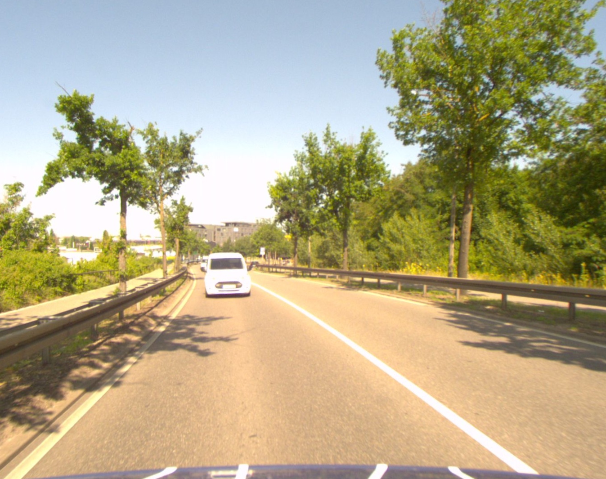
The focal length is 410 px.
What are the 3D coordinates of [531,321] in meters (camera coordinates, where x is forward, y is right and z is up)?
(10.04, 5.06, -1.89)

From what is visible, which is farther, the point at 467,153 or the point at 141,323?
the point at 467,153

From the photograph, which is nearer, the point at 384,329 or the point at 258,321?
the point at 384,329

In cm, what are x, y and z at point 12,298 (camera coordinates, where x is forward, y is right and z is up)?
(1063, -839, -168)

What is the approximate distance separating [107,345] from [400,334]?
581 centimetres

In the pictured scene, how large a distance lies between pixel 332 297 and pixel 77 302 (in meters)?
9.56

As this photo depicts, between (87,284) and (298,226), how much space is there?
832 inches

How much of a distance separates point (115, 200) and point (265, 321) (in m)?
5.90

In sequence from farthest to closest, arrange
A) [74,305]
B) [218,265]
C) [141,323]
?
[218,265]
[74,305]
[141,323]

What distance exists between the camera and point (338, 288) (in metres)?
21.3

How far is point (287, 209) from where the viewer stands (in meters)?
35.5

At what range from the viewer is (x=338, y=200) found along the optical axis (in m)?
24.3

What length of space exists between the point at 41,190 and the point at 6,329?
11.8ft

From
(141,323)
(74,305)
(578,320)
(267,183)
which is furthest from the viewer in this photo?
(267,183)

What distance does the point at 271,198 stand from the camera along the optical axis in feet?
123

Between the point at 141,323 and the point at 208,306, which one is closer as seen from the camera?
the point at 141,323

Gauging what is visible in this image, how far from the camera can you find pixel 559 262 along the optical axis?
62.2 ft

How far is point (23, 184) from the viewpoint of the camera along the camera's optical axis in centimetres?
1696

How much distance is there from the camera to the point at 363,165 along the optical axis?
75.3ft

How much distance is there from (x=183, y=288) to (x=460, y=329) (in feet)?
46.4

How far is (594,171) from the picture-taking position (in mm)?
25013

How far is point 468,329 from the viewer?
9.49m

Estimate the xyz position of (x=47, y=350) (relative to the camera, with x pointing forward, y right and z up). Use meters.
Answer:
(4.50, -3.10, -1.34)
